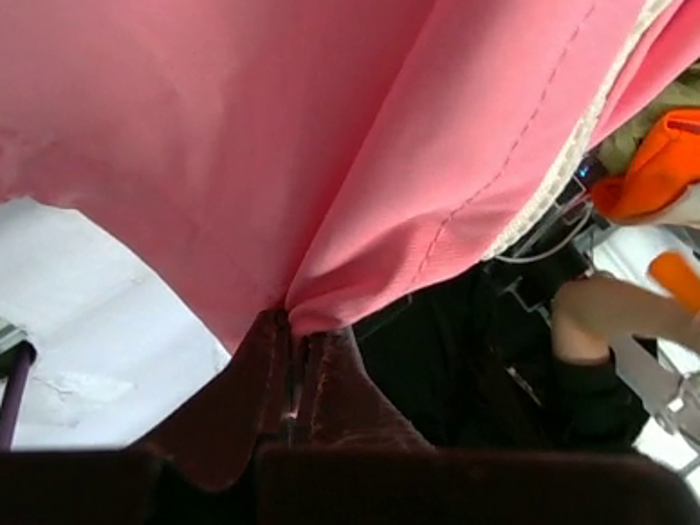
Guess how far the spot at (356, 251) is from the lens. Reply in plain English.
Around 0.131 m.
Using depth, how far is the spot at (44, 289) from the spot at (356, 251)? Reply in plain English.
Roughly 0.140 m.
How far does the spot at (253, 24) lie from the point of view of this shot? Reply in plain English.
Around 0.143 m.
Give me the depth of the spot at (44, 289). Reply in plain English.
Estimated at 0.227 m.
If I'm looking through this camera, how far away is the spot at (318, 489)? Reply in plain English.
Its depth is about 0.033 m.
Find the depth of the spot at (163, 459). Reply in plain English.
0.041 m.
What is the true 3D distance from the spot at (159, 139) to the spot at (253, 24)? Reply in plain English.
Looks like 0.037 m.
